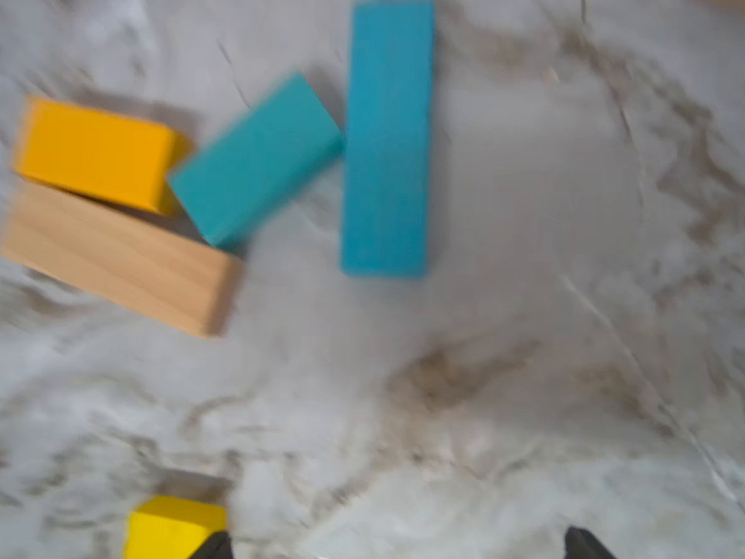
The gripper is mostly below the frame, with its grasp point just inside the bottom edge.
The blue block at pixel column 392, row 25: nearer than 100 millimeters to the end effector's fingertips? No
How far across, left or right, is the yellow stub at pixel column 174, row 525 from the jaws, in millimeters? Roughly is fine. left 79
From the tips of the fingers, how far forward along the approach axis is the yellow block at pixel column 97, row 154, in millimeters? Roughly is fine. 101
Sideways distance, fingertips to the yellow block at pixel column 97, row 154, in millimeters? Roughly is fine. left 113
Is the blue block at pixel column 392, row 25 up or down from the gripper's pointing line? up
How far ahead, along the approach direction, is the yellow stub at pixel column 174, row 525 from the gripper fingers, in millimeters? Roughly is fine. 37
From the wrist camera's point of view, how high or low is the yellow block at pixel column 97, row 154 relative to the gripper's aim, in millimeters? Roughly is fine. up 64
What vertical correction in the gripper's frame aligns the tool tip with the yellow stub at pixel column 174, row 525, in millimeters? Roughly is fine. down 39
